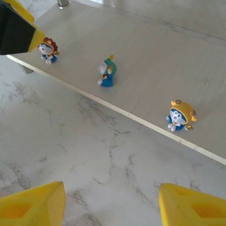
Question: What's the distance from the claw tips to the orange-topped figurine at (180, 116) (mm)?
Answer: 171

